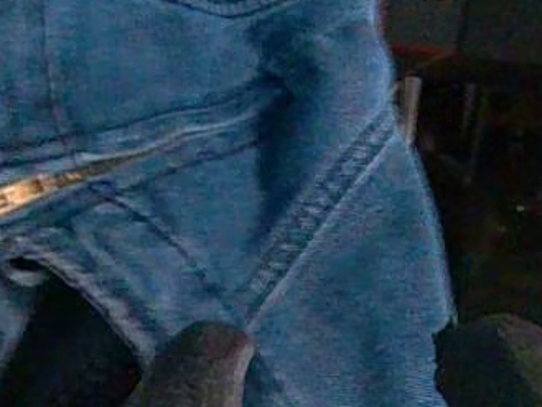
spatial distance the jeans near (256, 130) to the point at (37, 295): 86 millimetres
nearer the camera, the jeans near (256, 130) or the point at (117, 279): The point at (117, 279)
the point at (23, 71) depth value: 157 millimetres
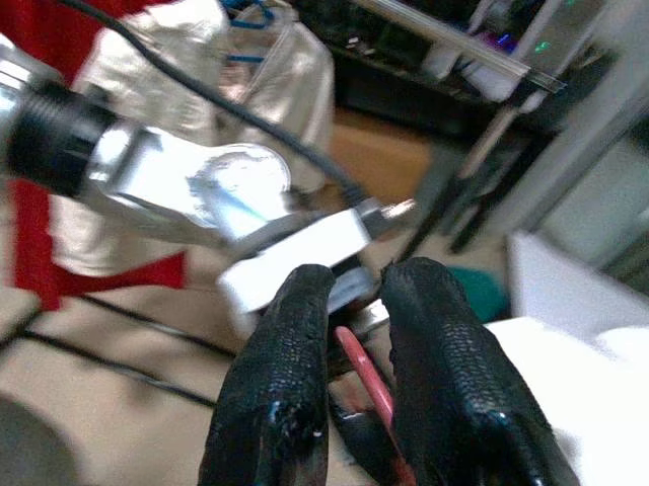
spatial distance the point at (135, 99) to the point at (277, 372): 541 millimetres
nearer the camera, the point at (257, 207) or the point at (255, 377): The point at (255, 377)
the point at (277, 372) depth value: 61 millimetres
